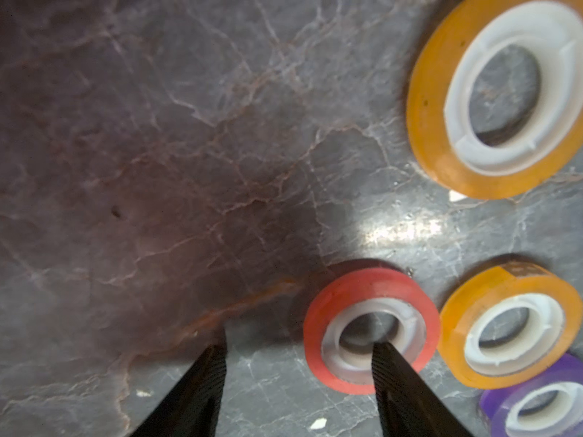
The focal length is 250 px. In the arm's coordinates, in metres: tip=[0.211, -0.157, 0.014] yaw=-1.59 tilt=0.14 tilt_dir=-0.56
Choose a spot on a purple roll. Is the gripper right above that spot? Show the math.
Purple roll: pixel (568, 378)
Where the gripper would land: (298, 343)
Gap right in the picture ≈ 0.119 m
Gap up in the picture ≈ -0.020 m
Picture right, in the arm's axes = (cos(yaw), sin(yaw)) = (cos(-1.59), sin(-1.59)) = (-0.019, -1.000)
Picture up, in the arm's axes = (-sin(yaw), cos(yaw)) = (1.000, -0.019)
Move = gap right · picture right + gap up · picture up = 0.119 · (-0.019, -1.000) + (-0.020) · (1.000, -0.019) = (-0.022, -0.119) m
Target = tip + move = (0.211, -0.157) + (-0.022, -0.119) = (0.189, -0.276) m
Length of the move = √((-0.022)² + (-0.119)²) = 0.121 m
Lined up (within 0.02 m)? 0.121 ≥ 0.02, so no
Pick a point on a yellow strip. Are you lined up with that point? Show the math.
Yellow strip: pixel (509, 279)
Where the gripper would land: (298, 343)
Gap right in the picture ≈ 0.076 m
Gap up in the picture ≈ 0.029 m
Picture right, in the arm's axes = (cos(yaw), sin(yaw)) = (cos(-1.59), sin(-1.59)) = (-0.019, -1.000)
Picture up, in the arm's axes = (-sin(yaw), cos(yaw)) = (1.000, -0.019)
Move = gap right · picture right + gap up · picture up = 0.076 · (-0.019, -1.000) + 0.029 · (1.000, -0.019) = (0.028, -0.077) m
Target = tip + move = (0.211, -0.157) + (0.028, -0.077) = (0.239, -0.234) m
Length of the move = √(0.028² + (-0.077)²) = 0.082 m
Lined up (within 0.02 m)? 0.082 ≥ 0.02, so no
